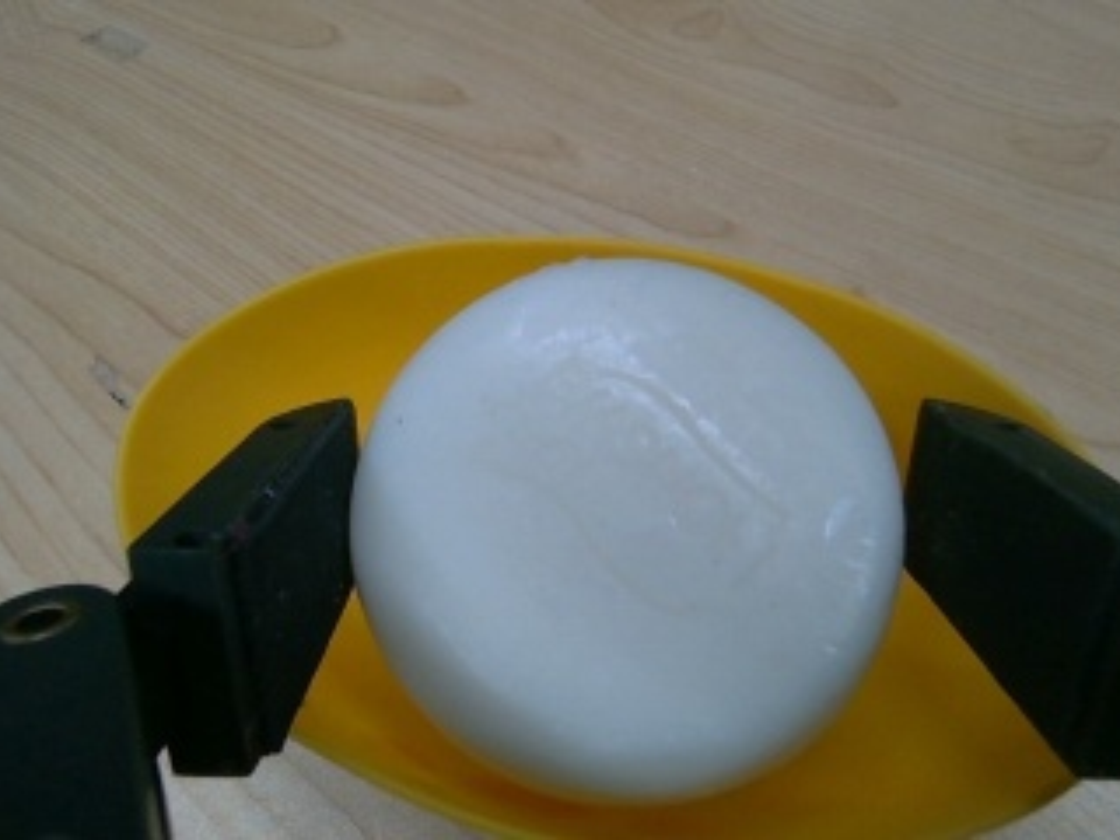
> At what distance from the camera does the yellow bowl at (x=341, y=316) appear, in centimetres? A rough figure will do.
Roughly 10 centimetres
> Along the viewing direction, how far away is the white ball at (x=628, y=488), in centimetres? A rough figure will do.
Roughly 7 centimetres
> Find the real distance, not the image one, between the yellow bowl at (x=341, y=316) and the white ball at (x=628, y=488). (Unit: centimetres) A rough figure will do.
Roughly 5 centimetres
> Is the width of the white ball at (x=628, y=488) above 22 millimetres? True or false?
True
